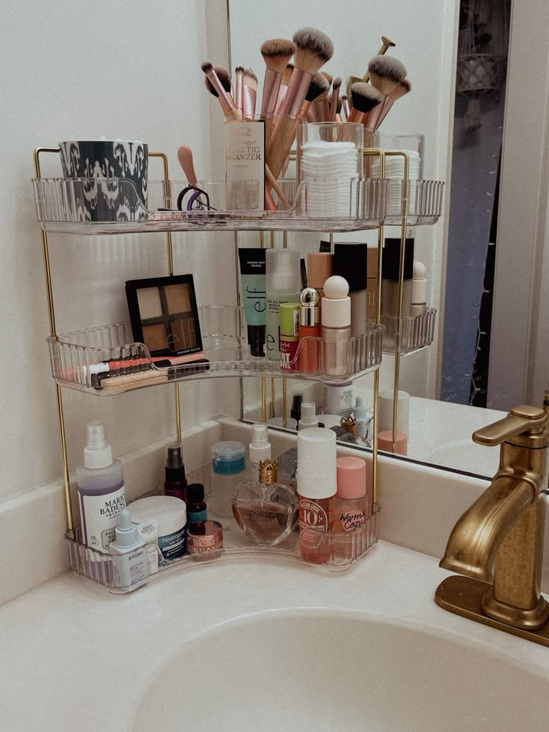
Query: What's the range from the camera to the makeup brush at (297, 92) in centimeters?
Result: About 98.8 centimetres
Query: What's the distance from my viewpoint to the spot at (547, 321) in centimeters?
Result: About 99.7 centimetres
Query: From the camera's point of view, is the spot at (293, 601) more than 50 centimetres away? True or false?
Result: True
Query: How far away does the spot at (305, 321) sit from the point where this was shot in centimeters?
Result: About 99.6 centimetres
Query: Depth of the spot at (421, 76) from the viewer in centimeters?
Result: About 103.2 centimetres
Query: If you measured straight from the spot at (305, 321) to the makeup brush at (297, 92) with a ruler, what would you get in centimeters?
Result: About 21.7 centimetres
